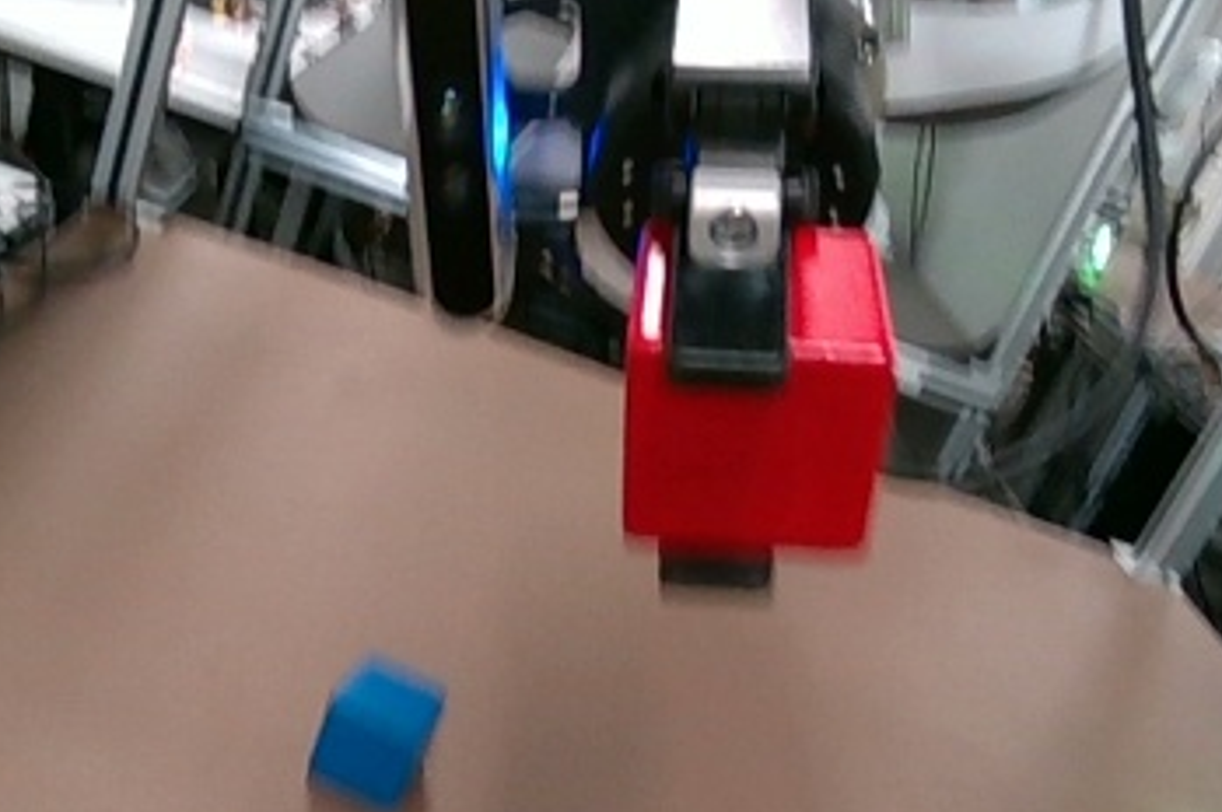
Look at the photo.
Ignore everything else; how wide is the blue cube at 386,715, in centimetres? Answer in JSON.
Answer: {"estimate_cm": 5.3}
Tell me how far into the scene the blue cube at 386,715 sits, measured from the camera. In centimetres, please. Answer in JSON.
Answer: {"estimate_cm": 68.5}
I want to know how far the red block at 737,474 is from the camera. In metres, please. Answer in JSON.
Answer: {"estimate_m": 0.323}
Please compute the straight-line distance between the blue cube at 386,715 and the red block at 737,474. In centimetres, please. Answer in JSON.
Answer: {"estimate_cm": 40.5}
